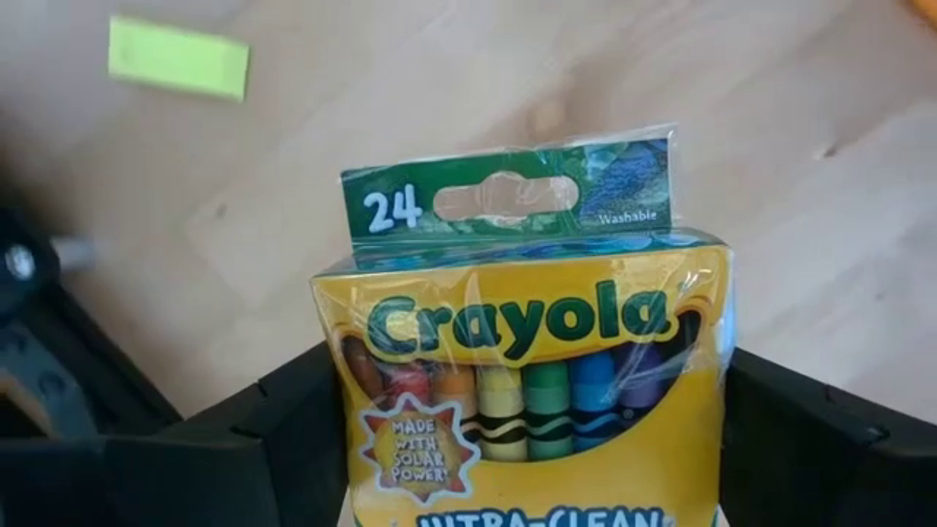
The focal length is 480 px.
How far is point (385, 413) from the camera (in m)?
0.08
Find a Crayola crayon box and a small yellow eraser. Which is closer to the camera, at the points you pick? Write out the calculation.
Crayola crayon box: at (524, 306), depth: about 7.8 cm
Small yellow eraser: at (164, 56), depth: about 18.4 cm
Depths: 7.8 < 18.4
Closer: Crayola crayon box
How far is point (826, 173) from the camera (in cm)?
20.3
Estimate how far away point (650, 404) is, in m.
0.08
